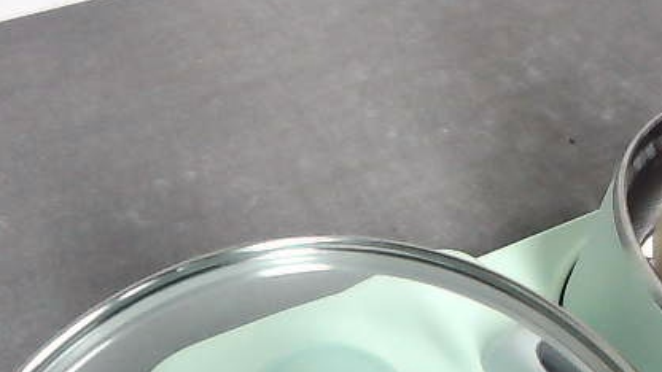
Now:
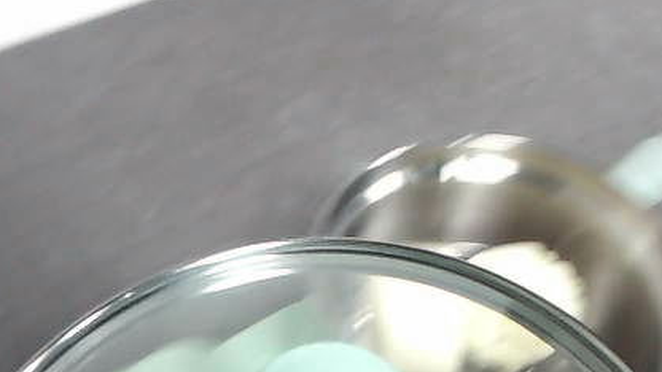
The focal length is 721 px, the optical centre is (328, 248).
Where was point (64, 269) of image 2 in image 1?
[305, 179]
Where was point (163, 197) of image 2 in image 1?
[400, 123]
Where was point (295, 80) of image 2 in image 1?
[541, 19]
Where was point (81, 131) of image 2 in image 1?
[326, 49]
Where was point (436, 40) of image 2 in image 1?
out of view
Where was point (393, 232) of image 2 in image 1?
out of view
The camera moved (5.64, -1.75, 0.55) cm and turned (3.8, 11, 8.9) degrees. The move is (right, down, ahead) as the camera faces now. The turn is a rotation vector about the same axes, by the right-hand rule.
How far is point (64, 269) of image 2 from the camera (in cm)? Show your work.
Same point in image 1: (305, 179)
Lens distortion: small
With the camera's turn undone = (305, 179) rotated by (-3.8, -11, -8.9) degrees = (158, 241)
Parallax in x = 158 - 64 = 94 px
Pixels from centre = 158 - 328 = -170 px
Depth = (focal length * move right - pixels from centre * move ahead) / parallax = (721 * 5.64 - (-170) * 0.55) / 94 = (4066.44 - (-93.5)) / 94 = 4159.94 / 94 = 44.3 cm
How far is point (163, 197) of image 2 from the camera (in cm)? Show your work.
Same point in image 1: (400, 123)
Lens distortion: small
With the camera's turn undone = (400, 123) rotated by (-3.8, -11, -8.9) degrees = (245, 173)
Parallax in x = 245 - 163 = 82 px
Pixels from centre = 245 - 328 = -83 px
Depth = (focal length * move right - pixels from centre * move ahead) / parallax = (721 * 5.64 - (-83) * 0.55) / 82 = (4066.44 - (-45.65)) / 82 = 4112.09 / 82 = 50.1 cm
